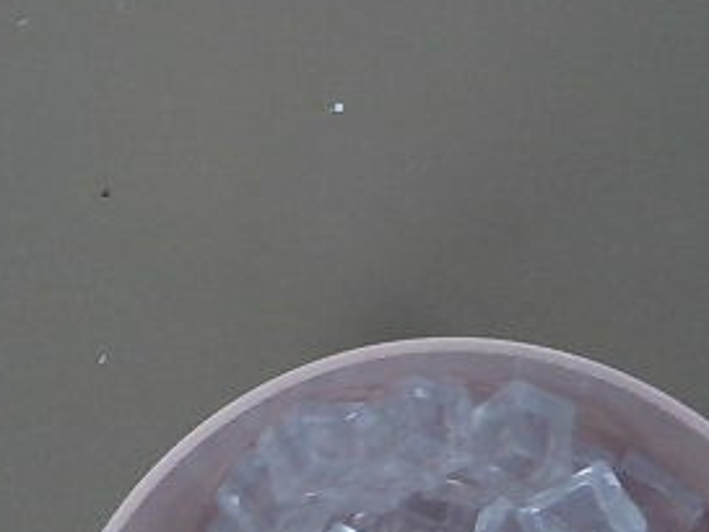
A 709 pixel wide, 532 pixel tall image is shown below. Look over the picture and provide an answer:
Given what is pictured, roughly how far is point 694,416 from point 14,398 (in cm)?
21.3

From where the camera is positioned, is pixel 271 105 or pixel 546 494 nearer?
pixel 546 494

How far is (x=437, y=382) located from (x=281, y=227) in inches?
4.16

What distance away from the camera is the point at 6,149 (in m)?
0.397

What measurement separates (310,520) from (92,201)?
0.134 m

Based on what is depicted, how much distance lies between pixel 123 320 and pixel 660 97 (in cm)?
19.0

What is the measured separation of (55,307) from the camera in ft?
1.284

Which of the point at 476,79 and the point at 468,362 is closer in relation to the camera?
the point at 468,362

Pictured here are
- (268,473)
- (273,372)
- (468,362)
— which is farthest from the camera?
(273,372)

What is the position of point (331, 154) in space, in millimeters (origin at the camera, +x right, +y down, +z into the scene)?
(-8, -37, 394)

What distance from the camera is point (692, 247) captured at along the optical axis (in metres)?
0.389

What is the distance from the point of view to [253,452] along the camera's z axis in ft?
1.011

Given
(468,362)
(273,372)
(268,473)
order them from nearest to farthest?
1. (468,362)
2. (268,473)
3. (273,372)

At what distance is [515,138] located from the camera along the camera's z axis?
394 mm

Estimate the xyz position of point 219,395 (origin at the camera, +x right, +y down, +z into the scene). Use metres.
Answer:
(-0.043, 0.041, 0.388)

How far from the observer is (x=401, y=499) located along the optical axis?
12.85 inches

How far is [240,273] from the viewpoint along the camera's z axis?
1.283 feet

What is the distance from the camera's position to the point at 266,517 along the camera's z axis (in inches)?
12.85

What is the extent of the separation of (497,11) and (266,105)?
3.26 inches

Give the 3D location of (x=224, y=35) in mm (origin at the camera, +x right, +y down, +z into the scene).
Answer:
(-43, -77, 399)

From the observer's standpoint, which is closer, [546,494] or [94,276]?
[546,494]

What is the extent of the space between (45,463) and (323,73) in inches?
6.04

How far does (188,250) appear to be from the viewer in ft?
1.287
